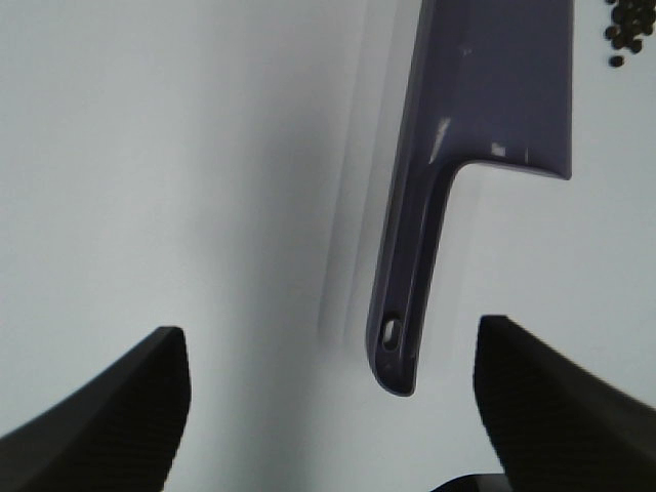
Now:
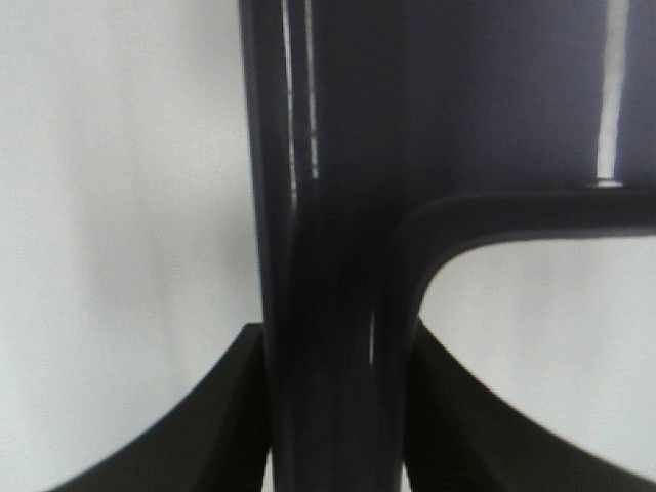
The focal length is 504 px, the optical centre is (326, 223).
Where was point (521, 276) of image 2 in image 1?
[510, 198]
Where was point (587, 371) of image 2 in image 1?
[538, 263]
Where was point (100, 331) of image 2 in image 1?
[278, 190]
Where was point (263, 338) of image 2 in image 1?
on the gripper
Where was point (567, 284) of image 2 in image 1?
[533, 207]
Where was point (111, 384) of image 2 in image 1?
[275, 225]
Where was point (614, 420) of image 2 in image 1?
[550, 299]
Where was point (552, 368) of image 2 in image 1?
[520, 258]
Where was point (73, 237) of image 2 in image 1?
[278, 131]
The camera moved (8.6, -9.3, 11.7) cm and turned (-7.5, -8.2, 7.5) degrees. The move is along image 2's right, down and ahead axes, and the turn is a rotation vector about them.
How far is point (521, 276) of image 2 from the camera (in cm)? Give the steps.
Same point in image 1: (510, 198)
Lens distortion: small
With the camera's turn undone = (510, 198) rotated by (7.5, 8.2, -7.5) degrees = (591, 96)
Shift in y = 96 - 276 = -180 px
Pixels from centre = 96 - 223 = -127 px
Depth = (focal length × move down - pixels from centre × move ahead) / shift = (504 × (-9.3) - (-127) × 11.7) / (-180) = (-4687.2 - (-1485.9)) / (-180) = -3201.3 / (-180) = 17.8 cm
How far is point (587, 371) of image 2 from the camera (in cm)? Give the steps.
Same point in image 1: (538, 263)
Lens distortion: small
With the camera's turn undone = (538, 263) rotated by (7.5, 8.2, -7.5) degrees = (629, 162)
Shift in y = 162 - 371 = -209 px
Pixels from centre = 162 - 223 = -61 px
Depth = (focal length × move down - pixels from centre × move ahead) / shift = (504 × (-9.3) - (-61) × 11.7) / (-209) = (-4687.2 - (-713.7)) / (-209) = -3973.5 / (-209) = 19.0 cm
